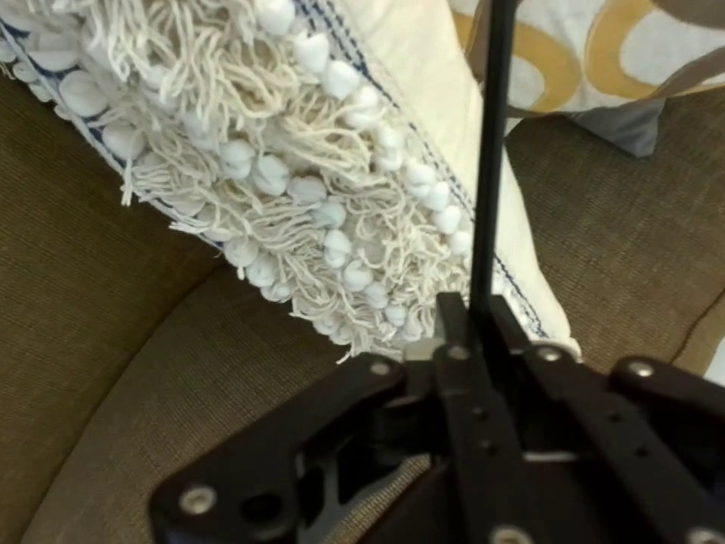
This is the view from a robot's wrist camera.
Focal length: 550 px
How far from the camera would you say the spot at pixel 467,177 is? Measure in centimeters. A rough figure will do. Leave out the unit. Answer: 26
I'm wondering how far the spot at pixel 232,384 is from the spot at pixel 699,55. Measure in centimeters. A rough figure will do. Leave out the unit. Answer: 48
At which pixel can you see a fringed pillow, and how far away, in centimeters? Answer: 243,151, 21 cm
